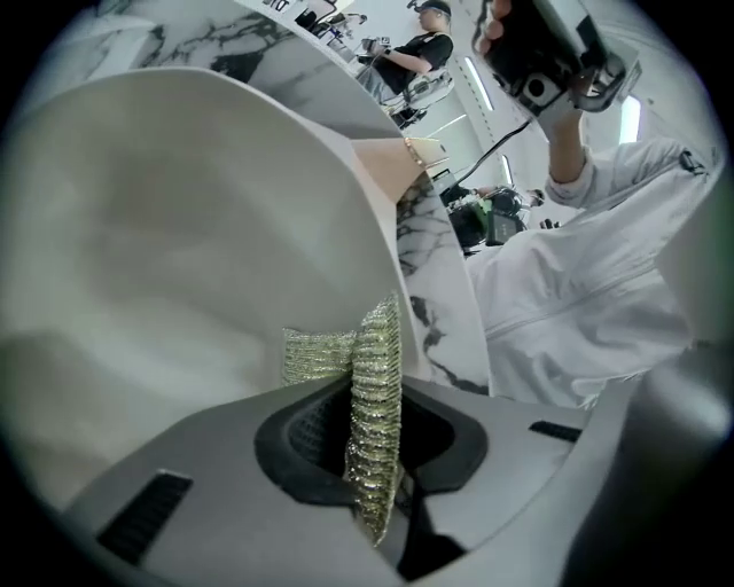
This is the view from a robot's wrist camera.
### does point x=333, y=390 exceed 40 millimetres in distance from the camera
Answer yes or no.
Yes

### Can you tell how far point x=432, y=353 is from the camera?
Looks like 101 millimetres.

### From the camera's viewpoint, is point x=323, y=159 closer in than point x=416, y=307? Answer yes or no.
Yes

